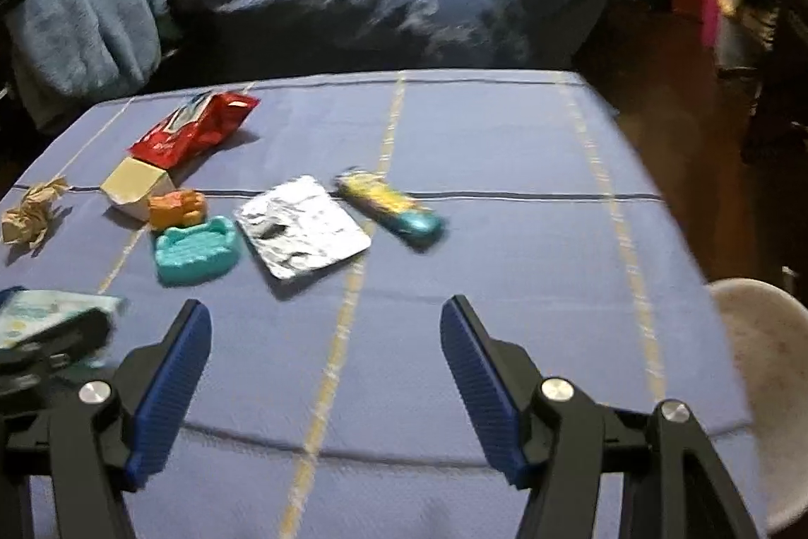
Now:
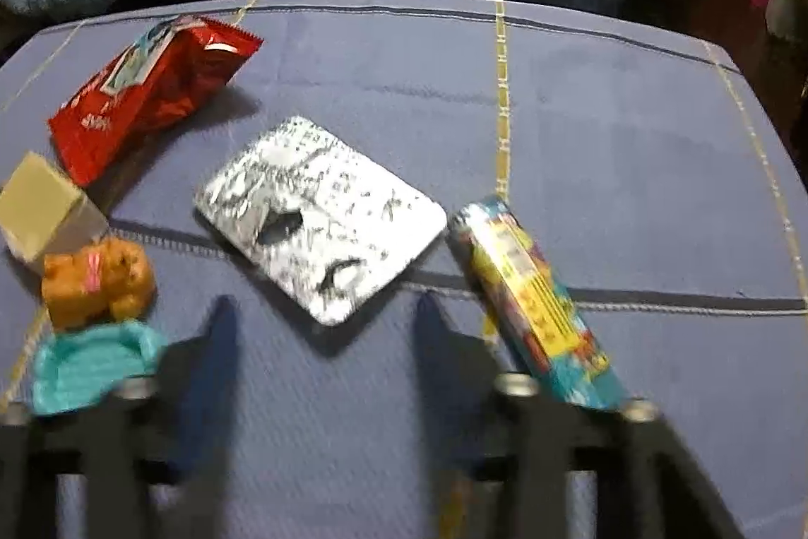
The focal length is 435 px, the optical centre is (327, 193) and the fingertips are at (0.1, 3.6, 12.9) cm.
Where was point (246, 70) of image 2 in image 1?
[251, 118]
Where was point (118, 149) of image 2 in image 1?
[180, 158]
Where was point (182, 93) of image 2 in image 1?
[216, 130]
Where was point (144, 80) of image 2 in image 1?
[196, 120]
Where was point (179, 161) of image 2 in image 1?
[215, 164]
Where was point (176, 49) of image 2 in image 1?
[213, 104]
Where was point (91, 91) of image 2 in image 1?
[157, 132]
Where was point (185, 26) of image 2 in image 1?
[216, 93]
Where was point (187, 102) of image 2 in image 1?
[219, 134]
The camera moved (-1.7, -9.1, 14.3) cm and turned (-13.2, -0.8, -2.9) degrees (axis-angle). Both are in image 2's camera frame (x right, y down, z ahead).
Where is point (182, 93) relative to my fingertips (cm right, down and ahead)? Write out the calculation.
In image 1: (216, 130)
Lens distortion: small
Corrected for the turn = (216, 130) rotated by (13.2, 0.8, 2.9) degrees = (222, 17)
Parallax in y = 17 − 93 = -76 px
Pixels from centre = 17 − 193 = -176 px
Depth = (focal length × move down − pixels from centre × move ahead) / parallax = (435 × (-9.1) − (-176) × 14.3) / (-76) = (-3958.5 − (-2516.8)) / (-76) = -1441.7 / (-76) = 19.0 cm
Right of the camera ≈ -6.7 cm
Down from the camera ≈ -4.6 cm
From the fingertips = (right, down, depth) − fingertips = (-6.7, -4.6, 19.0) − (0.1, 3.6, 12.9) = (-6.8, -8.2, 6.1) cm
Between the fingers? no
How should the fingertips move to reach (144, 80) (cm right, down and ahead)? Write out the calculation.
In image 1: (196, 120)
Lens distortion: large, but it mostly cancels out here
Corrected for the turn = (196, 120) rotated by (13.2, 0.8, 2.9) degrees = (200, 4)
Parallax in y = 4 − 80 = -76 px
Pixels from centre = 4 − 193 = -189 px
Depth = (focal length × move down − pixels from centre × move ahead) / parallax = (435 × (-9.1) − (-189) × 14.3) / (-76) = (-3958.5 − (-2702.7)) / (-76) = -1255.8 / (-76) = 16.5 cm
Right of the camera ≈ -7.7 cm
Down from the camera ≈ -4.7 cm
From the fingertips = (right, down, depth) − fingertips = (-7.7, -4.7, 16.5) − (0.1, 3.6, 12.9) = (-7.8, -8.3, 3.6) cm
Between the fingers? no
